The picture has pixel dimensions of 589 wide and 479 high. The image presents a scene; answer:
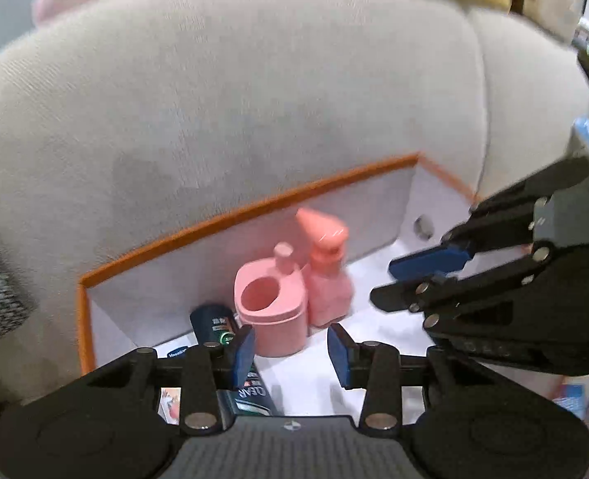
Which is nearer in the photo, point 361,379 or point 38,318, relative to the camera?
point 361,379

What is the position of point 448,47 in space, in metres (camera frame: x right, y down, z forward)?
(0.164, -0.208, 0.252)

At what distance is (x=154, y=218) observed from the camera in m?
0.20

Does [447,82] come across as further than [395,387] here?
Yes

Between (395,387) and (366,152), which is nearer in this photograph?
(395,387)

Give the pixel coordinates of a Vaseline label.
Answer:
(178,353)

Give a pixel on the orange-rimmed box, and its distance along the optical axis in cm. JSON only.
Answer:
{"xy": [250, 218], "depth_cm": 21.2}

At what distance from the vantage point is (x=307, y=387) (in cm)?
22.7

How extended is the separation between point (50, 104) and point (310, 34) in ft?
0.62

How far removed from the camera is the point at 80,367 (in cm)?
21.8

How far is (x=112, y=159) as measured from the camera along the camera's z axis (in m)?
0.17

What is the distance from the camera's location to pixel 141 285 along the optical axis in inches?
7.83

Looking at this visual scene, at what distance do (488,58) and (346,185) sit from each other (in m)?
0.28

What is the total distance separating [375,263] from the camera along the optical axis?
30.8 centimetres

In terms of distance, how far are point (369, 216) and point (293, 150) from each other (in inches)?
3.77

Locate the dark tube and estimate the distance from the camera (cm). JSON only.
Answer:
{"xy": [212, 321], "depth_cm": 23.4}

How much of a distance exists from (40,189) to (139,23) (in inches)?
4.96

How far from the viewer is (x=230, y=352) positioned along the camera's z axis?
3.96 inches

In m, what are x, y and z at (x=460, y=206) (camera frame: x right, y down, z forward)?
(0.140, -0.030, 0.233)

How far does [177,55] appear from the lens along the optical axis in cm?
16.2
